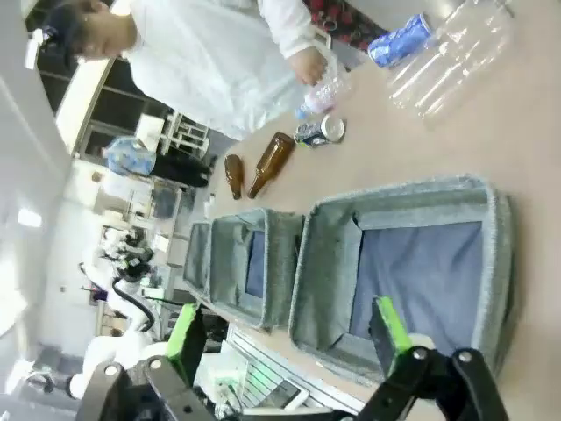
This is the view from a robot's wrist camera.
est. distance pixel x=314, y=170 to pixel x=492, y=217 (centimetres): 44.0
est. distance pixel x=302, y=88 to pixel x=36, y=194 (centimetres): 472.3
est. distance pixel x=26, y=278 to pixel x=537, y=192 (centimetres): 557.7
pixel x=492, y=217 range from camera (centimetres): 22.9
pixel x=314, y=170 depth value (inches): 25.3
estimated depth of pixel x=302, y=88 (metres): 0.877
